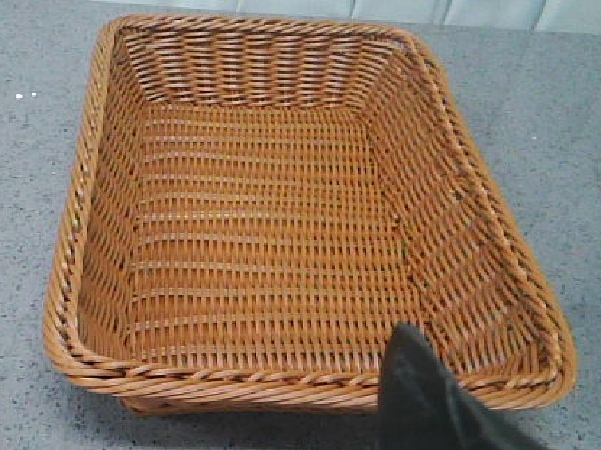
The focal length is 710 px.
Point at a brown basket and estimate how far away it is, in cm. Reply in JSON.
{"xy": [283, 191], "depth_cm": 47.6}
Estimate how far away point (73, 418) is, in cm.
35.1
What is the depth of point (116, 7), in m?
0.69
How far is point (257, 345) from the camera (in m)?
0.38
